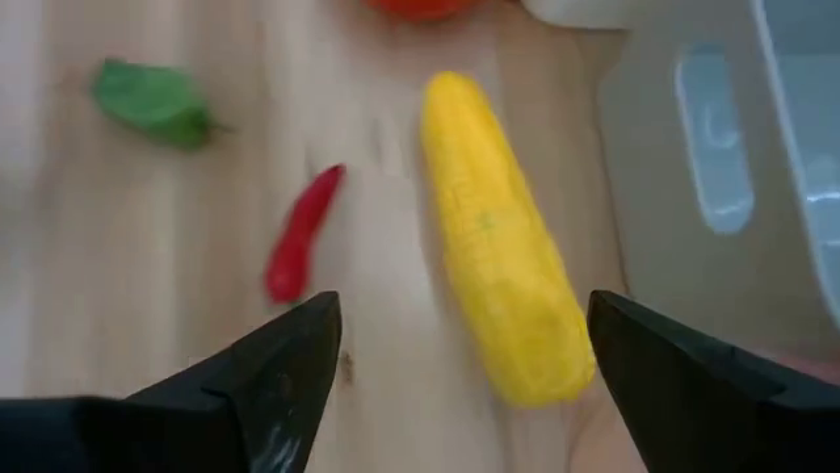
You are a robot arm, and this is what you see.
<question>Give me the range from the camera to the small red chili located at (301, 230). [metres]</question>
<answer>0.15 m.</answer>
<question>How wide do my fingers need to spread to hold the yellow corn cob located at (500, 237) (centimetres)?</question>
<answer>4 cm.</answer>
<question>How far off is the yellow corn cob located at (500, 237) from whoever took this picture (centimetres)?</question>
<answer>14 cm.</answer>
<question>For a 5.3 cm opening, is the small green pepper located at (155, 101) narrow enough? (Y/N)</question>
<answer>Y.</answer>
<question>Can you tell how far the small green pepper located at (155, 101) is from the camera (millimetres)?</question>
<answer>139 mm.</answer>
